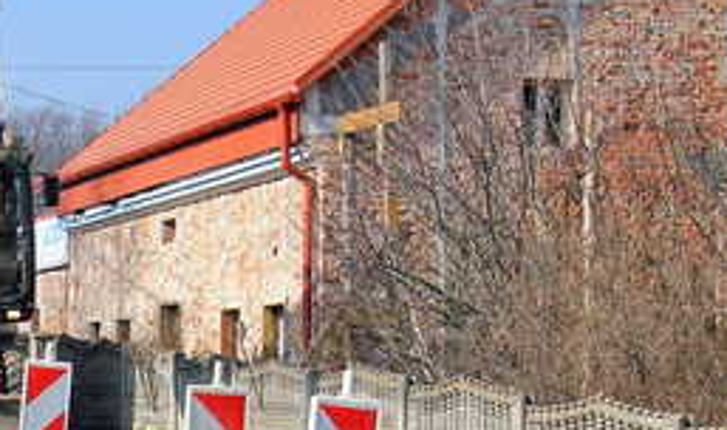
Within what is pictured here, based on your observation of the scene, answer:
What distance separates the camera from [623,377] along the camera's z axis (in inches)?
592

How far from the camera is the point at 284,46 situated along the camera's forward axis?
28.9m

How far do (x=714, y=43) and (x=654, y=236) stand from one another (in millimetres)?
10639

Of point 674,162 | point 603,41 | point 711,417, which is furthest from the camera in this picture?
point 603,41

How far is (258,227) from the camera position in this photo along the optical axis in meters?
26.6

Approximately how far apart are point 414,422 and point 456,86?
739cm

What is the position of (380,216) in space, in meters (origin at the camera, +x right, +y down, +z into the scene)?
(0.18, 0.02, 22.33)

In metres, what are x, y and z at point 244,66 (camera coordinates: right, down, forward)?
(-1.73, -2.16, 29.99)

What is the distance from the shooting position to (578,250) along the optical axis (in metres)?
16.7

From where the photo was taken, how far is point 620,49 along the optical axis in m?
26.2

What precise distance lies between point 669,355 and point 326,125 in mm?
10522

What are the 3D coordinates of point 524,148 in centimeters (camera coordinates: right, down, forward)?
(148, -61, 1916)

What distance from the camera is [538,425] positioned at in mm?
13308

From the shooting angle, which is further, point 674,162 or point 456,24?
point 456,24

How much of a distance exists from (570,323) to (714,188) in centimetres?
149

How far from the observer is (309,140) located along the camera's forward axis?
81.8 feet

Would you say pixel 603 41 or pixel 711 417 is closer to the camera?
pixel 711 417

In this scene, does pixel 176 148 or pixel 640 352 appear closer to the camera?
pixel 640 352

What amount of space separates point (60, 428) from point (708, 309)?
196 inches

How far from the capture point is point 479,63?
22.0 m

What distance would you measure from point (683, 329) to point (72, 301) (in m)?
22.9

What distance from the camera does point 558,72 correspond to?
84.9 ft

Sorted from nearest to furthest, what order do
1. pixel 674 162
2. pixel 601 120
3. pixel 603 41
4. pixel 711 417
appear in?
pixel 711 417
pixel 674 162
pixel 601 120
pixel 603 41
